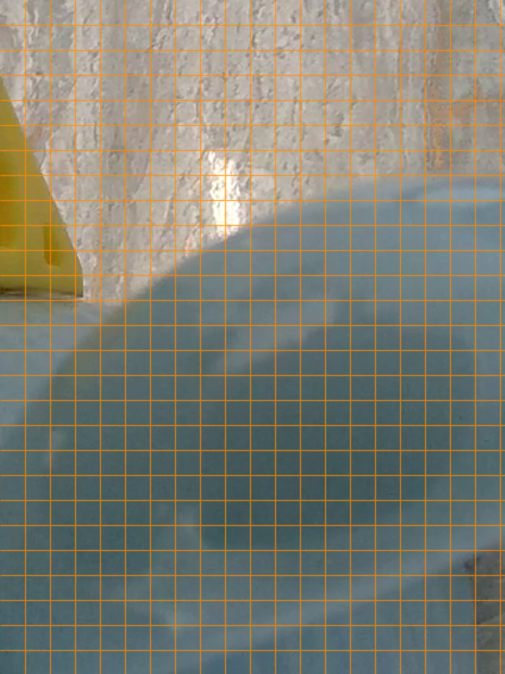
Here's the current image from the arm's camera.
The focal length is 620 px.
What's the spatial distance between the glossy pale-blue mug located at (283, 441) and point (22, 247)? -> About 41 mm
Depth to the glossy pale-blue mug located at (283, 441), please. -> About 83 mm
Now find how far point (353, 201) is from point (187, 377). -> About 52 mm
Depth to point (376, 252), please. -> About 97 mm
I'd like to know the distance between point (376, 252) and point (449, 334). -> About 19 mm
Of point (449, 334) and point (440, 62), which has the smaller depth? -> Point (449, 334)
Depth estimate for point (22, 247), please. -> About 73 mm
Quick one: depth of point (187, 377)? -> About 87 mm
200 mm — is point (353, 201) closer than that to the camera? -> Yes
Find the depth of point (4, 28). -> About 192 mm
